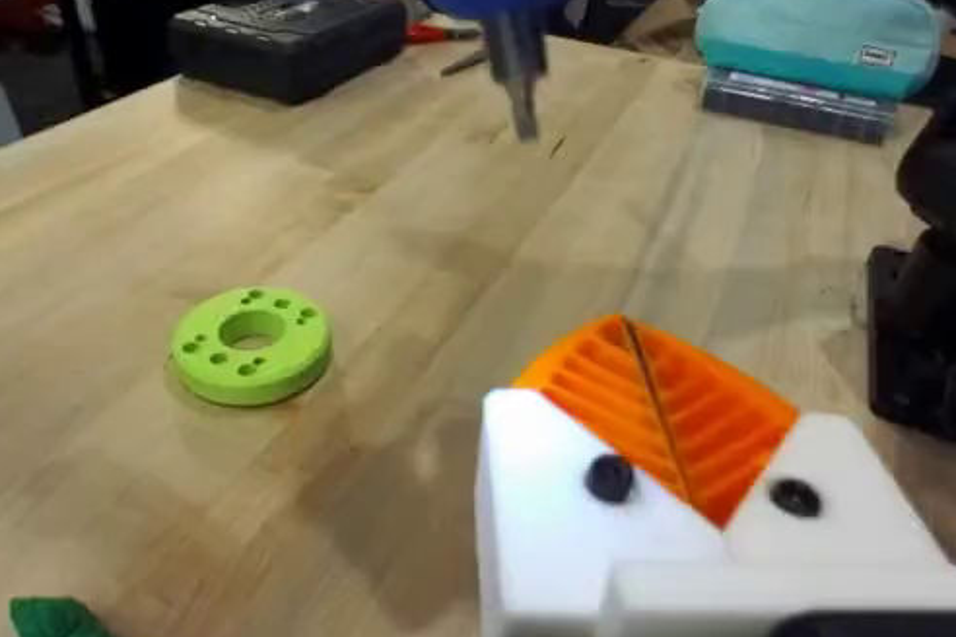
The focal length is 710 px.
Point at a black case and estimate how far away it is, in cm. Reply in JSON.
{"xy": [284, 45], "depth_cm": 69.4}
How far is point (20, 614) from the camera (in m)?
0.261
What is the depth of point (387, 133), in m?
0.682
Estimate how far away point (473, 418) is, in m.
0.389
